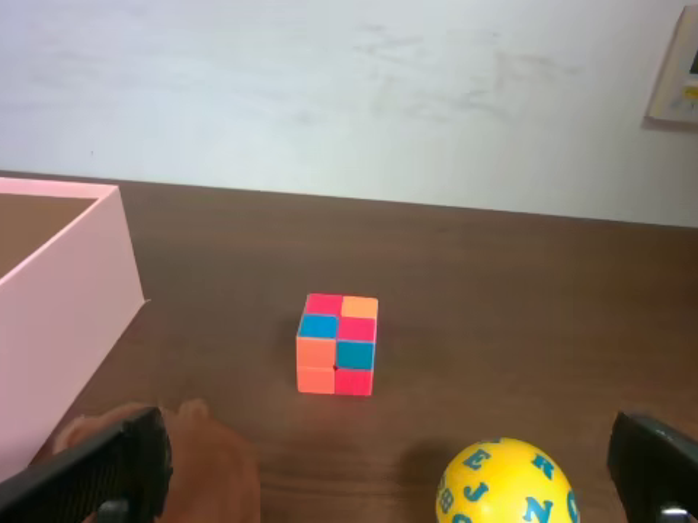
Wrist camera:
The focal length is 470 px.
Operator: Does the yellow letter ball sit sideways between the colour cube near x=338, y=345 and the image's right edge?
A) no
B) yes
Robot: B
Operator: Suppose the yellow letter ball stays put and the brown plush is blown away from it. Would the brown plush drift to the right in the photo?
A) yes
B) no
Robot: B
Operator: Told to pick the object farther left in the photo, which should the robot choose: the colour cube near x=338, y=345 or the brown plush?
A) the colour cube
B) the brown plush
Robot: B
